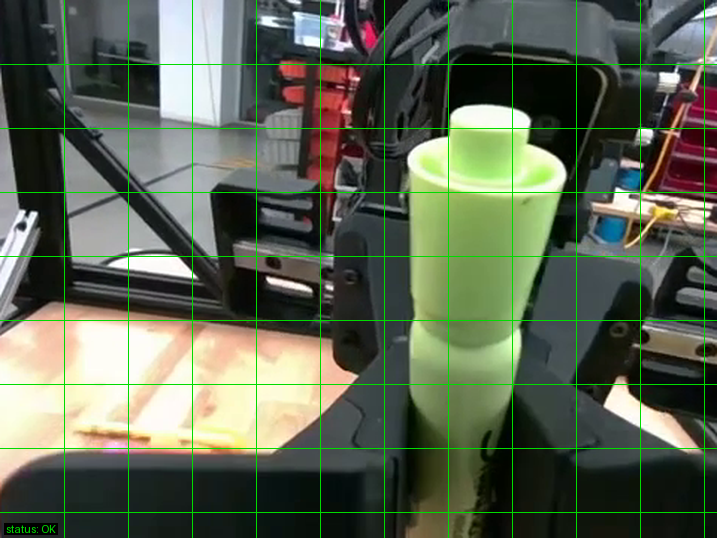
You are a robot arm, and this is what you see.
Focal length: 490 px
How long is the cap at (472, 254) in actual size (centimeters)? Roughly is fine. 3
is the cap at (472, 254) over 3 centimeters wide Nope.
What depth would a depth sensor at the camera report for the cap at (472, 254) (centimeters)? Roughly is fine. 6
